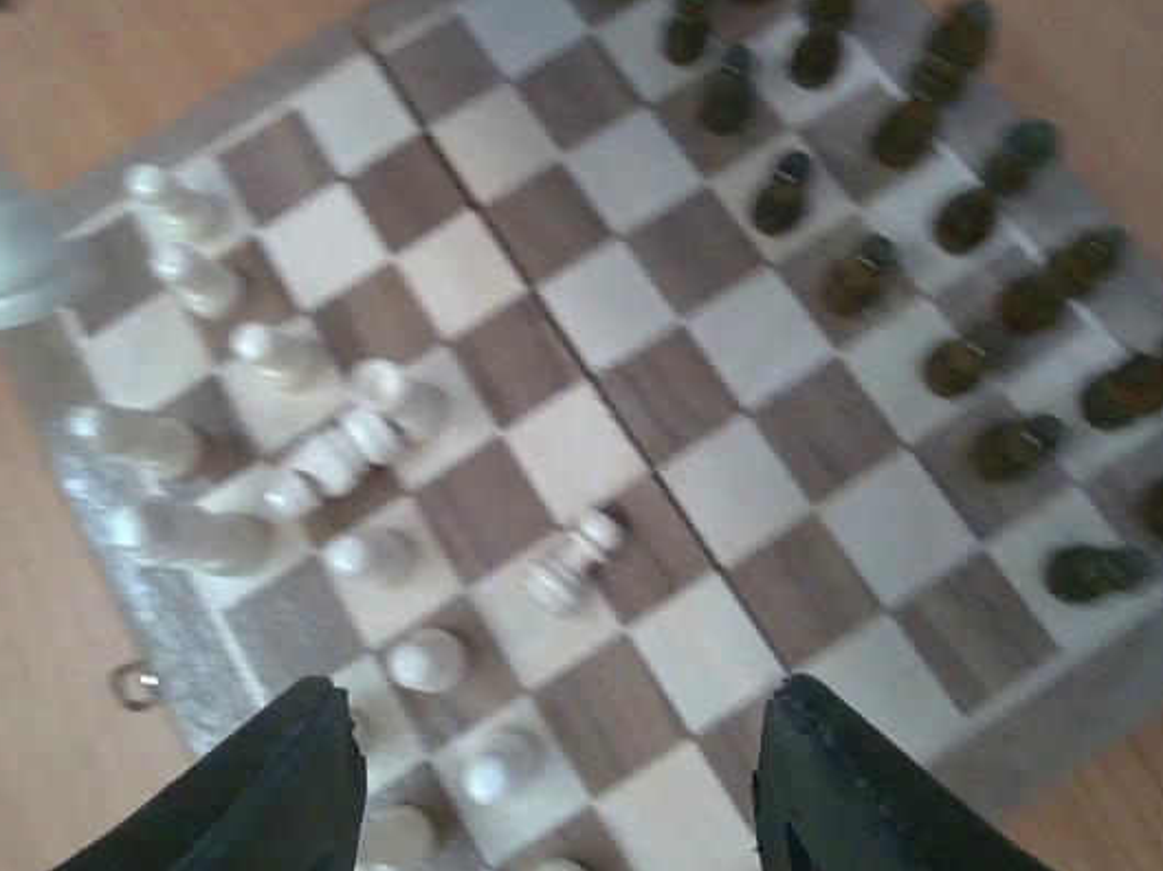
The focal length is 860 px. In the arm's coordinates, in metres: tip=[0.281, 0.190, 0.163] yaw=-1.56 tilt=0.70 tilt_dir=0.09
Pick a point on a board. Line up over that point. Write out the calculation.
Board: pixel (489, 199)
Where the gripper would land: (590, 673)
Offset right in the picture ≈ -0.030 m
Offset up in the picture ≈ 0.132 m
Picture right, in the arm's axes = (cos(yaw), sin(yaw)) = (cos(-1.56), sin(-1.56)) = (0.011, -1.000)
Picture up, in the arm's axes = (-sin(yaw), cos(yaw)) = (1.000, 0.011)
Move = offset right × picture right + offset up × picture up = -0.030 × (0.011, -1.000) + 0.132 × (1.000, 0.011) = (0.132, 0.031) m
New position = tip + move = (0.281, 0.190) + (0.132, 0.031) = (0.413, 0.221) m
Distance to move = √(0.132² + 0.031²) = 0.136 m
Already lined up (within 0.02 m)? 0.136 ≥ 0.02, so no
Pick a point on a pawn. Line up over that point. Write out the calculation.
Pawn: pixel (1012, 449)
Where the gripper would land: (590, 673)
Offset right in the picture ≈ 0.100 m
Offset up in the picture ≈ 0.053 m
Picture right, in the arm's axes = (cos(yaw), sin(yaw)) = (cos(-1.56), sin(-1.56)) = (0.011, -1.000)
Picture up, in the arm's axes = (-sin(yaw), cos(yaw)) = (1.000, 0.011)
Move = offset right × picture right + offset up × picture up = 0.100 × (0.011, -1.000) + 0.053 × (1.000, 0.011) = (0.054, -0.099) m
New position = tip + move = (0.281, 0.190) + (0.054, -0.099) = (0.335, 0.091) m
Distance to move = √(0.054² + (-0.099)²) = 0.113 m
Already lined up (within 0.02 m)? 0.113 ≥ 0.02, so no
